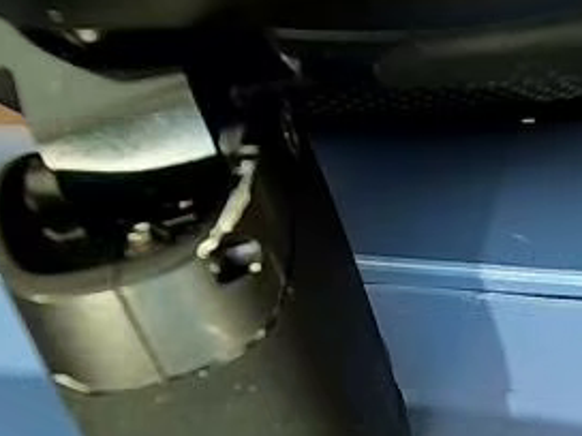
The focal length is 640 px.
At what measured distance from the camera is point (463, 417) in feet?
0.313

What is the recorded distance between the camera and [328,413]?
6.5 centimetres

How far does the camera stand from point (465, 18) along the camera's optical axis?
50mm

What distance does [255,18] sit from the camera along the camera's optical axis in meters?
0.054

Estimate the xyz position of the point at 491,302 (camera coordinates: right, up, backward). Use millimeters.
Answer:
(27, -11, -84)

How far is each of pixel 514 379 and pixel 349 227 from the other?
3.4 cm

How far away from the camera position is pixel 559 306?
8.5 cm

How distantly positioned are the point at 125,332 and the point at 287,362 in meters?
0.015

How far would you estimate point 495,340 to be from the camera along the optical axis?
8.8 cm

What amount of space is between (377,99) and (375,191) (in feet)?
0.099

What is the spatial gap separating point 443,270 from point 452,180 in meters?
0.017

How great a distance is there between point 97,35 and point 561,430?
86mm

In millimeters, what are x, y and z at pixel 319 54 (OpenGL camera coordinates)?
(3, 14, -58)

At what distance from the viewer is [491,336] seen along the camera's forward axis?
87mm

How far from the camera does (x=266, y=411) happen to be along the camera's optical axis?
63mm

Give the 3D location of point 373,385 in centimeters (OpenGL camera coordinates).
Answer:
(0.9, -1.9, -7.1)

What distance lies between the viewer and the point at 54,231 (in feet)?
0.215

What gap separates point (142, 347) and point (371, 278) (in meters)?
0.036
